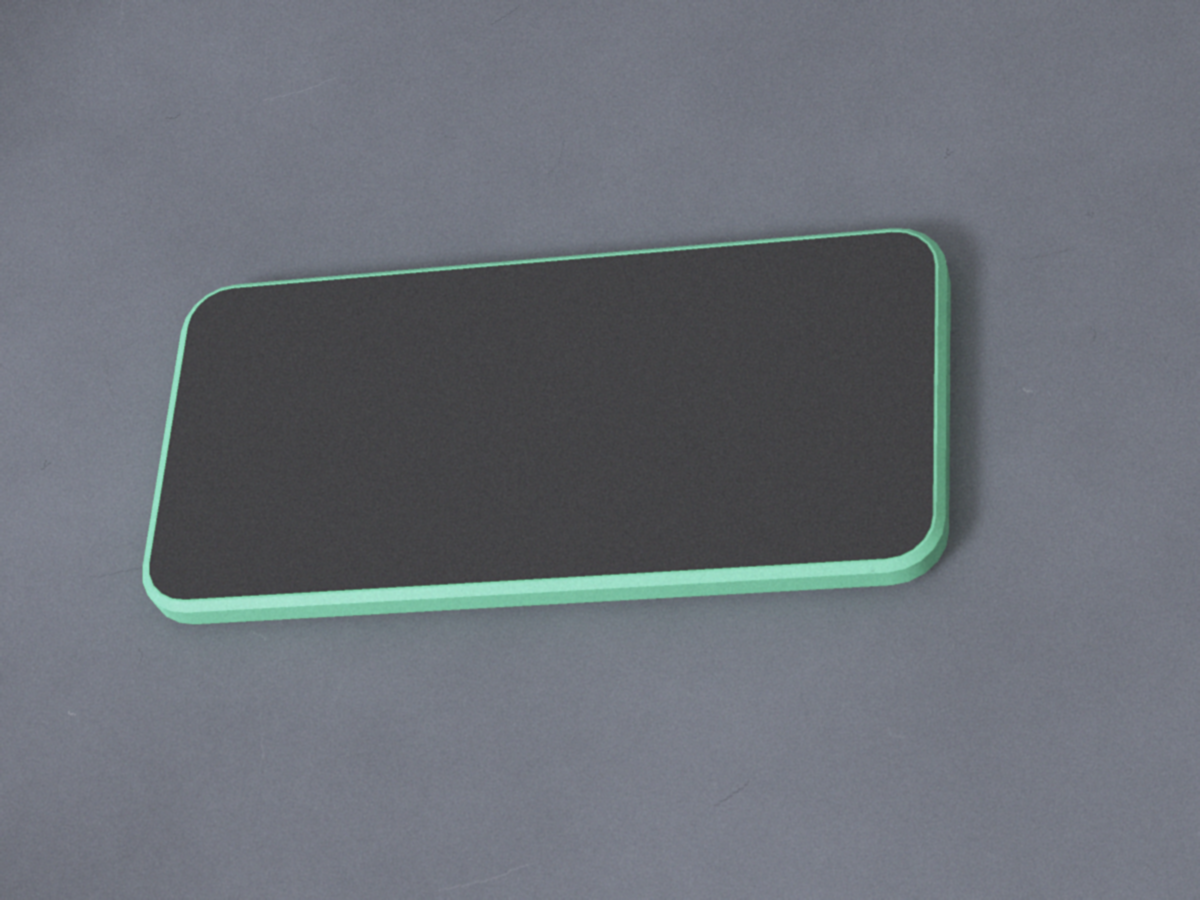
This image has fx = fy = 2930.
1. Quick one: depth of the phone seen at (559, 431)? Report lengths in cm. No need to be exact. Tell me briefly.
58cm from the camera.
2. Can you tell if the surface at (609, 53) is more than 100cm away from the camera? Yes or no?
no
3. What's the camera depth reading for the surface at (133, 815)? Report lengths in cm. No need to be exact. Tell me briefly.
Depth: 56cm.
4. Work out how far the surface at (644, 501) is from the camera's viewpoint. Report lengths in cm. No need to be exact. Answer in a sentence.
The depth is 56cm.
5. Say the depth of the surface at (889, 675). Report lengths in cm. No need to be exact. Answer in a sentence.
The depth is 54cm.
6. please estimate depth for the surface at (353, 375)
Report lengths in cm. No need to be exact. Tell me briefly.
Somewhere near 60cm.
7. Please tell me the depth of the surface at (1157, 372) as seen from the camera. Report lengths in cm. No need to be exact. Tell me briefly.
Estimated at 56cm.
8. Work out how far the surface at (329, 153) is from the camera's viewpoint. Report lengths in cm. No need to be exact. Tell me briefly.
Somewhere near 64cm.
